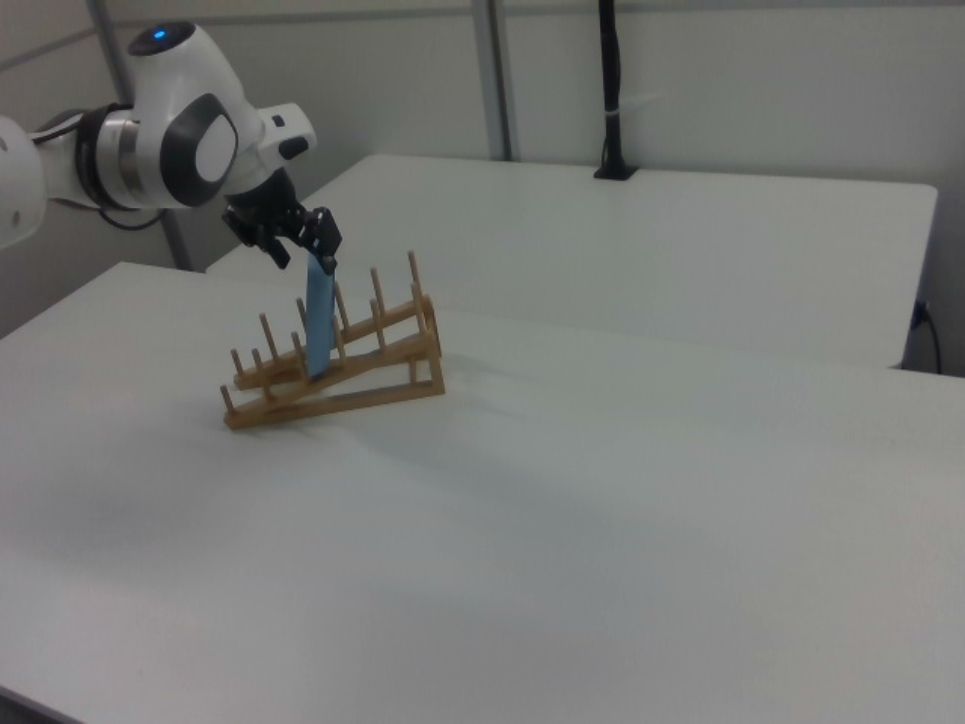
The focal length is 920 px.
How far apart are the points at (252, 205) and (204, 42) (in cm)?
19.3
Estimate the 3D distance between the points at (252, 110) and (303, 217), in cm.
14.1
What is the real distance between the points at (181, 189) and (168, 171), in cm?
2.2
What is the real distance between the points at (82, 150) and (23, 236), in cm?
20.7
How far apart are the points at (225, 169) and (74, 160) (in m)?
0.141
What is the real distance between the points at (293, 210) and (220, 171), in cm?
16.6
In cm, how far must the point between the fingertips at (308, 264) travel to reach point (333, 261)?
4.6
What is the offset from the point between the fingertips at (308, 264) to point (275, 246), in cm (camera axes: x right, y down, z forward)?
-4.0, -2.2, -1.2
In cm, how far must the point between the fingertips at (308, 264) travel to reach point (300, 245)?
7.2
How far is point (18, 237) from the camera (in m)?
0.702
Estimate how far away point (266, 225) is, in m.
1.093
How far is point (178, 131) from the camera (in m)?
0.862
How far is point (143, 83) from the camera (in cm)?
87.1
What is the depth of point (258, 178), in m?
0.999
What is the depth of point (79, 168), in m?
0.885
